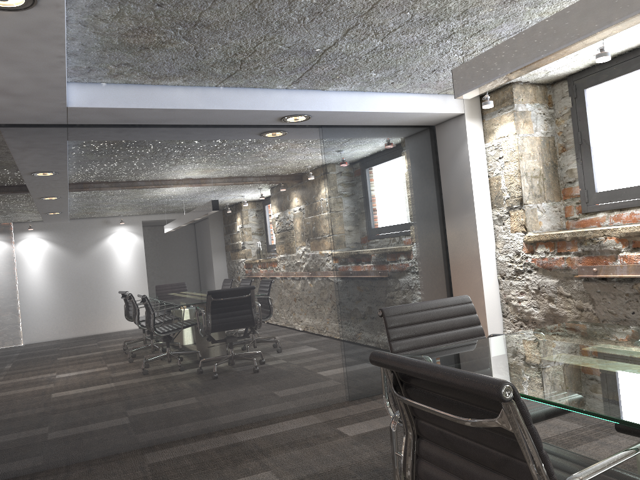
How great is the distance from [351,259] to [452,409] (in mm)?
2863

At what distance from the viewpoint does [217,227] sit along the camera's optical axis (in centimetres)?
371

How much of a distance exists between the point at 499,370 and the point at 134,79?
2.48 metres

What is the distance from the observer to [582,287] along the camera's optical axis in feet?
11.3

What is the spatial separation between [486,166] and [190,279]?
7.58 feet

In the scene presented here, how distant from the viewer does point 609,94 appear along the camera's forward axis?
143 inches

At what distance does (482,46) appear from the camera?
3.10 metres

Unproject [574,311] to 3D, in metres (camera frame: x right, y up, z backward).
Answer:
(1.62, -0.46, -3.54)

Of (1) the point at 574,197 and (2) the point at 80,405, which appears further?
(1) the point at 574,197

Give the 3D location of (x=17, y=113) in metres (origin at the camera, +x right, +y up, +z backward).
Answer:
(-1.65, 0.69, -3.02)

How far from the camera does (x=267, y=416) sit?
377 centimetres

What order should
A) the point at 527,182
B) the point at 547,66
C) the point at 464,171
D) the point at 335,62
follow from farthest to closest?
1. the point at 464,171
2. the point at 527,182
3. the point at 547,66
4. the point at 335,62

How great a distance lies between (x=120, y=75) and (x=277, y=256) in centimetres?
155

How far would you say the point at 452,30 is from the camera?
282cm

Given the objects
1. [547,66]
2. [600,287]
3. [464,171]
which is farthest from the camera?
[464,171]

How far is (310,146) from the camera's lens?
4.02 metres

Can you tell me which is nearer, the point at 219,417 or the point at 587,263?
the point at 587,263

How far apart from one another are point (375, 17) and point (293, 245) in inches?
70.3

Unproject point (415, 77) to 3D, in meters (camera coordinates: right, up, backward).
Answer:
(0.61, 1.04, -3.55)

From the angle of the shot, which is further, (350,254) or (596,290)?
(350,254)

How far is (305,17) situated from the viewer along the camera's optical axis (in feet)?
8.16

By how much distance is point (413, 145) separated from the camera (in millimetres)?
4361

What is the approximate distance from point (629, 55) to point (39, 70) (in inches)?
132
